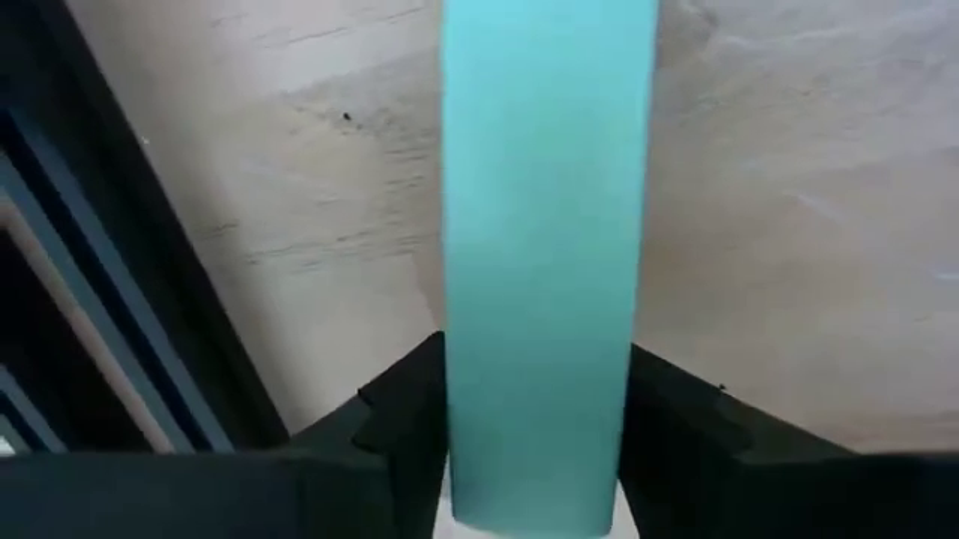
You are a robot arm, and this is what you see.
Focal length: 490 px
Q1. How does the arm need to move the fingertips, in the gripper frame, to reach the mint-green block at pixel column 547, row 256?
A1. 0.1cm right, 3.0cm up, 1.8cm back

